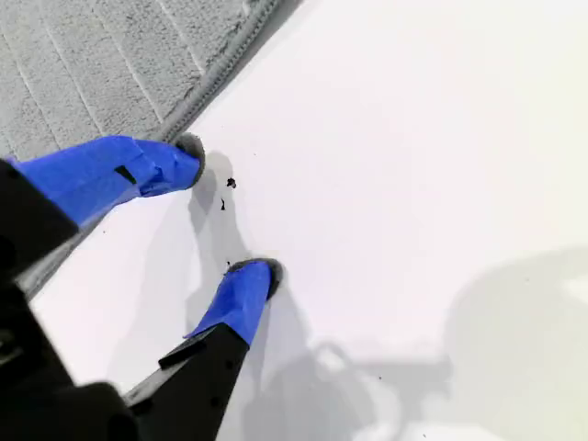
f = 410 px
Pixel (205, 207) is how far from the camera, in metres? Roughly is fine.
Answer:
0.15 m.
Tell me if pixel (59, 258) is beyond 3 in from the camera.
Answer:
yep
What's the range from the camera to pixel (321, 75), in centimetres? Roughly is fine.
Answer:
That's 12 cm.
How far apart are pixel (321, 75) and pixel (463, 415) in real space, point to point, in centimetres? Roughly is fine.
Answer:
Somewhere around 11 cm.
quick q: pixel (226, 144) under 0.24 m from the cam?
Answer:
yep
